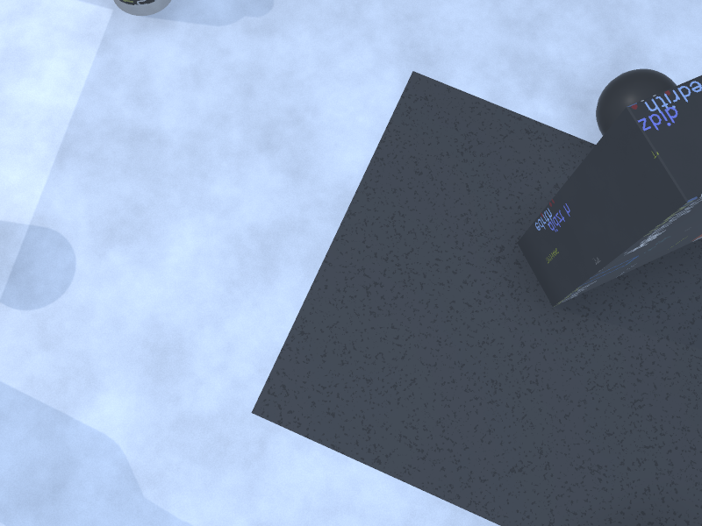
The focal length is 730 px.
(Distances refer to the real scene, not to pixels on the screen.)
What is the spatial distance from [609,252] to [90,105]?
1.414ft

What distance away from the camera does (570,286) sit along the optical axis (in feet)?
1.751

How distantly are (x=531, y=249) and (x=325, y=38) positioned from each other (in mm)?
260

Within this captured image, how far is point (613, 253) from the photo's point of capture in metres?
0.457

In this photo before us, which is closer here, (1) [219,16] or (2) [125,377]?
(2) [125,377]

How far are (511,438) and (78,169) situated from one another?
15.91 inches

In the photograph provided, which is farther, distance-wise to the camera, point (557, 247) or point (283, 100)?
point (283, 100)

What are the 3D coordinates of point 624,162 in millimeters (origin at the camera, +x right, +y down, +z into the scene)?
(152, -56, 406)

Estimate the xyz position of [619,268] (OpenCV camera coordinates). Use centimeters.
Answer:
(19.6, 0.4, 53.4)

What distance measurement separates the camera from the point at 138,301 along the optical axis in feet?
1.867

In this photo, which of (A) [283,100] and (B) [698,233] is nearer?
(B) [698,233]

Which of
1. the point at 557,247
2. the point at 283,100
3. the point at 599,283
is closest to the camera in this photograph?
the point at 557,247

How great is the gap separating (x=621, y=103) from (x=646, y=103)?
0.203m

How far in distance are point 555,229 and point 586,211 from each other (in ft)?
0.175

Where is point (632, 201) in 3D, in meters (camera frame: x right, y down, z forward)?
(0.159, -0.035, 0.414)

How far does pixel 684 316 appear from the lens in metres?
0.583

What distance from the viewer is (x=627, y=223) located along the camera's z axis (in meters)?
0.428

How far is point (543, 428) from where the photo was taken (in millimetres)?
552

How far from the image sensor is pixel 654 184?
0.389 meters

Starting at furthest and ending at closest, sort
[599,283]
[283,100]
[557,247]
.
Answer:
[283,100] > [599,283] > [557,247]

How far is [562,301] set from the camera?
56.7cm

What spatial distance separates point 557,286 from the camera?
1.822 ft

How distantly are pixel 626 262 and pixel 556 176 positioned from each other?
125 mm
